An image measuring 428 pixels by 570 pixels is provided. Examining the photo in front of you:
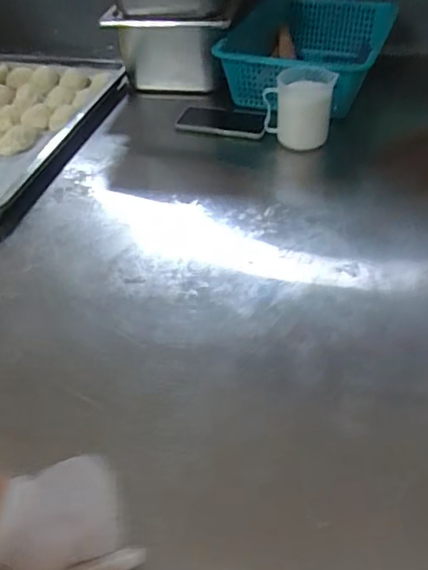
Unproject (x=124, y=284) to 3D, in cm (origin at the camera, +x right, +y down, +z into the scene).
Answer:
(-11.6, -0.1, 65.9)

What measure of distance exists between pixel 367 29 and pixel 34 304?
35.07 inches

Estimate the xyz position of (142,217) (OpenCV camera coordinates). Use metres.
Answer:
(-0.167, -0.157, 1.195)

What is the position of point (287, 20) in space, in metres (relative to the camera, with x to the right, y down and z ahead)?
(0.158, -0.571, 1.094)

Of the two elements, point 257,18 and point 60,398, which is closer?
point 60,398

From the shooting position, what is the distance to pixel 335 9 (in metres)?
1.05

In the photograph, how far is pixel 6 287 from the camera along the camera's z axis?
2.204 ft

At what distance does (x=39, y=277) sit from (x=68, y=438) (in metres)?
0.24

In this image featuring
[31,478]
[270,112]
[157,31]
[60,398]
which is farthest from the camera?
[157,31]

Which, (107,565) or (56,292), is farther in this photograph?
(56,292)

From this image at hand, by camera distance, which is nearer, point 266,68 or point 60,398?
point 60,398

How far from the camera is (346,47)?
1.10m

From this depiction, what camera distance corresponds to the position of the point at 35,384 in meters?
0.57

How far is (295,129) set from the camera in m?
0.86

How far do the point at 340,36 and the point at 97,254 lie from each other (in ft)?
2.45

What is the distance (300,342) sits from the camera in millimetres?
569

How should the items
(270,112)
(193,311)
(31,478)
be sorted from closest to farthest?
(31,478) → (193,311) → (270,112)

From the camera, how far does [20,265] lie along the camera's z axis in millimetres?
691

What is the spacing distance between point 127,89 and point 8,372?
26.91 inches

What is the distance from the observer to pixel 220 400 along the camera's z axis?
1.756 ft

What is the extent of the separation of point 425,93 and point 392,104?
71mm

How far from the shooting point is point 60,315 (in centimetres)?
63.3

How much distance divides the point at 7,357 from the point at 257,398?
0.29m
